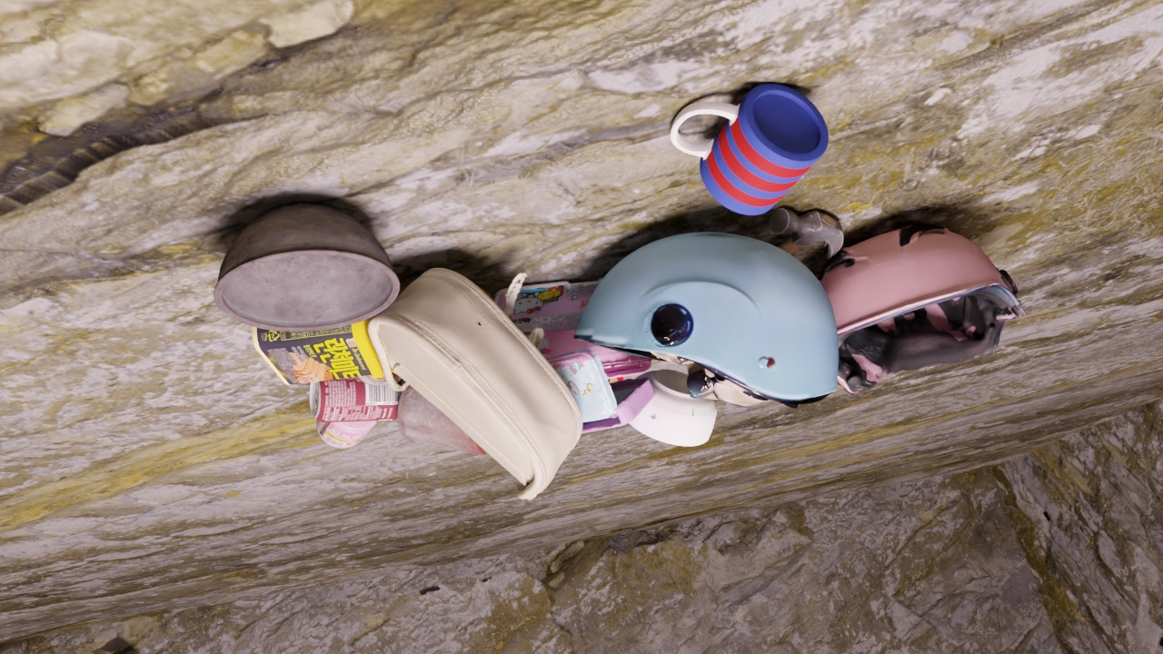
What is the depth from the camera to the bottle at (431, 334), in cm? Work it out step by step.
Edges: (368, 330), (511, 330)
Real size across the view: about 15.7 cm
Size in pixels = 511 - 368 = 143 px
Focal length: about 830 px
Distance = focal length * real size / size in pixels = 830 * 15.7 / 143 = 91.1 cm
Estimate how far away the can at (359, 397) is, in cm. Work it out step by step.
Edges: (309, 401), (399, 398)
Real size across the view: about 11.0 cm
Size in pixels = sqrt((399 - 309)^2 + (401 - 398)^2) = 90 px
Distance = focal length * real size / size in pixels = 830 * 11.0 / 90 = 101.4 cm
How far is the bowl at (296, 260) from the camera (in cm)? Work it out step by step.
Edges: (214, 289), (400, 288)
Real size across the view: about 15.6 cm
Size in pixels = sqrt((400 - 214)^2 + (289 - 288)^2) = 186 px
Distance = focal length * real size / size in pixels = 830 * 15.6 / 186 = 69.6 cm
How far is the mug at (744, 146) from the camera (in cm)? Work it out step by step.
Edges: (706, 187), (814, 105)
Real size across the view: about 10.9 cm
Size in pixels = sqrt((814 - 706)^2 + (187 - 105)^2) = 136 px
Distance = focal length * real size / size in pixels = 830 * 10.9 / 136 = 66.5 cm
